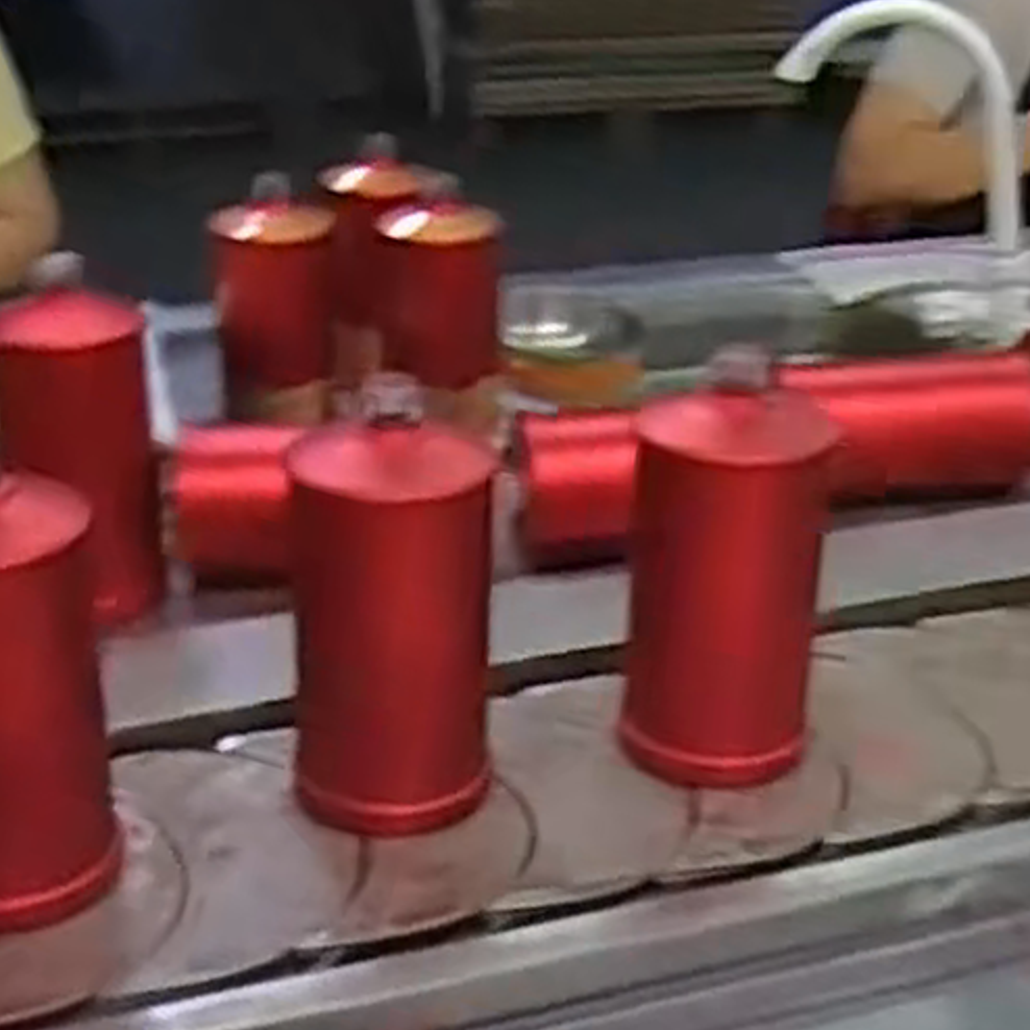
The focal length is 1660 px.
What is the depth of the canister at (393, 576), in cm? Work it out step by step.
Opposite edges: (393, 375), (393, 836)
Physical size ≈ 19.6 cm
Size in pixels = 836 − 375 = 461 px
Distance from the camera = focal length × physical size ÷ size in pixels = 1660 × 19.6 ÷ 461 = 70.6 cm
